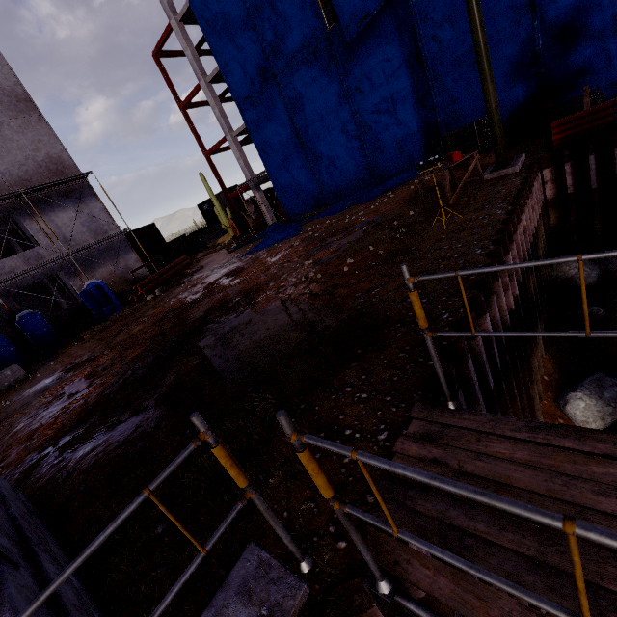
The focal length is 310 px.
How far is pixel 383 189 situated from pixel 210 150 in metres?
18.5

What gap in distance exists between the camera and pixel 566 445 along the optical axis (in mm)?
2066

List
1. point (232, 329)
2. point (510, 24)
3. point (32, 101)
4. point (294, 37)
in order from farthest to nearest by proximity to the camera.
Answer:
point (32, 101), point (294, 37), point (510, 24), point (232, 329)

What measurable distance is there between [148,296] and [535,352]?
18.6 meters

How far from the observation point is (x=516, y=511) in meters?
0.80

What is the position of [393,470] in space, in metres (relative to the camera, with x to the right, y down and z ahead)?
(0.29, 0.55, 1.04)

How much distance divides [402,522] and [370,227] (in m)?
9.39

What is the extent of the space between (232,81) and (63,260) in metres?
15.9

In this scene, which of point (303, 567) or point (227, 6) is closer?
point (303, 567)

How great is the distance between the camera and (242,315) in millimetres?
7742

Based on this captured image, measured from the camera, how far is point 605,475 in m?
1.85

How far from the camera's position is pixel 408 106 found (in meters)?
15.3

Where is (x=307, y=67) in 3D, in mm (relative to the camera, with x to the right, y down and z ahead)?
(-80, -13296, 16984)

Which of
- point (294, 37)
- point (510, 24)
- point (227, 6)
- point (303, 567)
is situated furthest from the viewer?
point (227, 6)

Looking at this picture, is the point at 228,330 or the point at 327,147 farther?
the point at 327,147

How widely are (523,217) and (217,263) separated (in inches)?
662

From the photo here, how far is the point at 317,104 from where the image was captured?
1777 centimetres

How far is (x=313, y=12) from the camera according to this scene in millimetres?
15391

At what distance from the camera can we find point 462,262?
5238mm

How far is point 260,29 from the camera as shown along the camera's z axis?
17297mm

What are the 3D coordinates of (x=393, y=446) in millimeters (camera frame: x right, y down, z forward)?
(745, 1208, 2693)

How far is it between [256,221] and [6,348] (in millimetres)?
20323

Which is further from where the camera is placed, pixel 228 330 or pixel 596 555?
pixel 228 330
